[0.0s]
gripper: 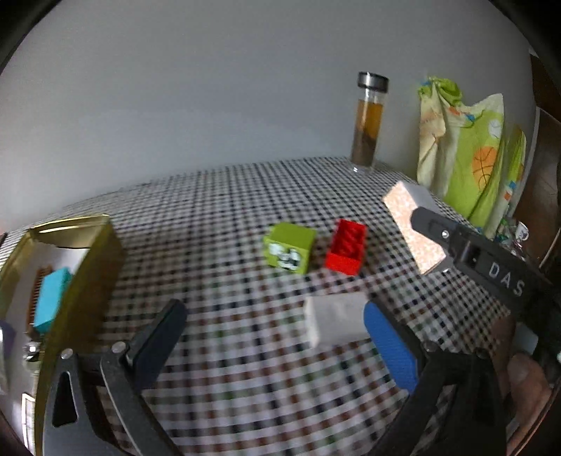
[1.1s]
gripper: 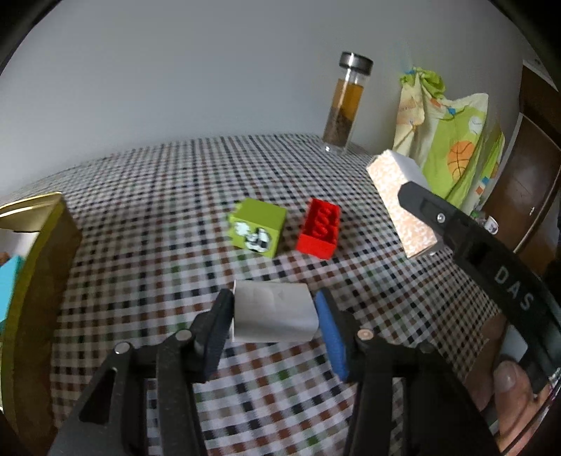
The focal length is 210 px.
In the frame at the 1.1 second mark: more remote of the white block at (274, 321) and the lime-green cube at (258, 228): The lime-green cube
